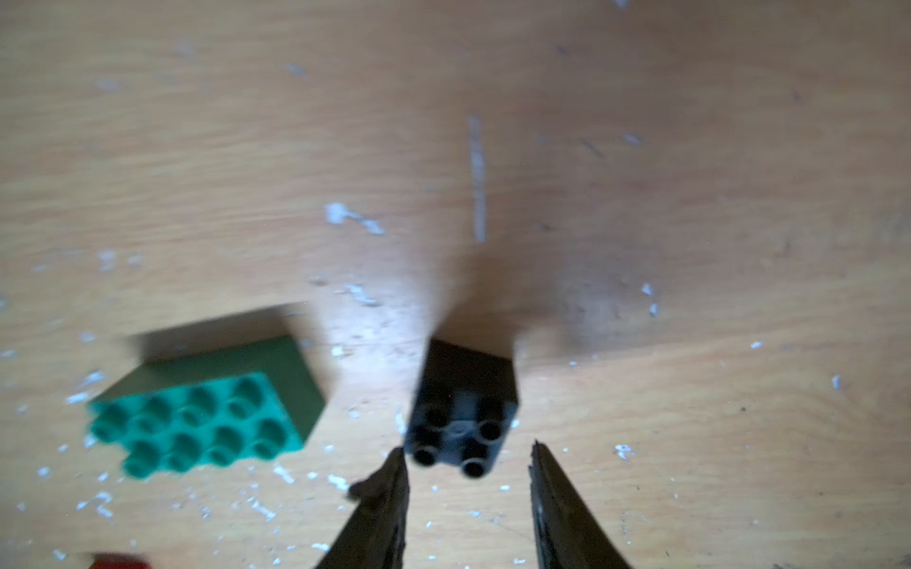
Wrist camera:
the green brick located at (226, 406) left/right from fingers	0.068 m left
